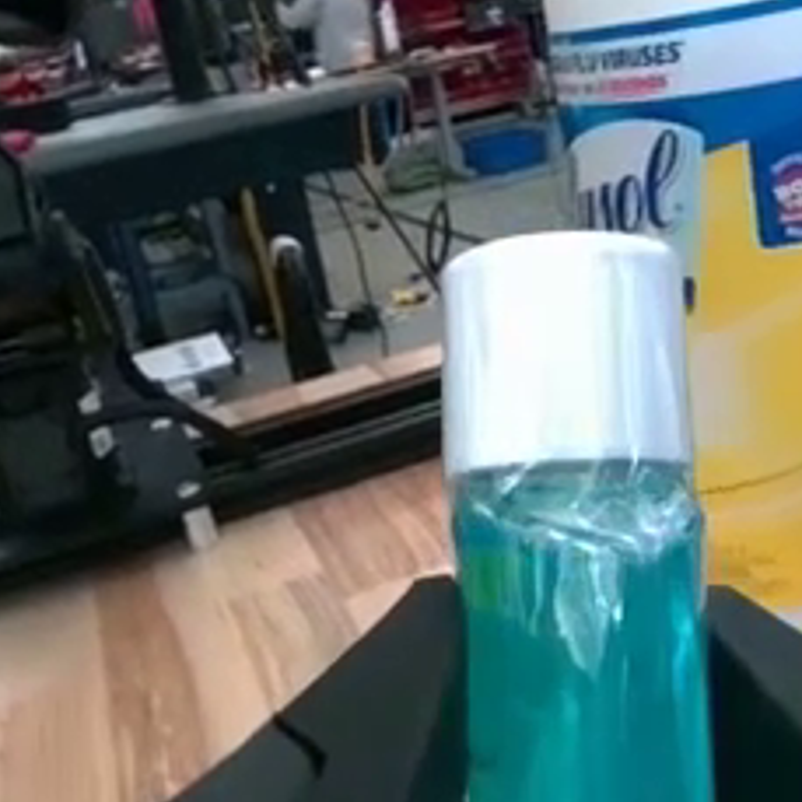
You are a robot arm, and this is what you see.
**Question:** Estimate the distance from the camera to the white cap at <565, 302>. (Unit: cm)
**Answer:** approximately 9.8 cm

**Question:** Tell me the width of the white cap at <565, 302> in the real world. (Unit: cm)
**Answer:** approximately 2.1 cm

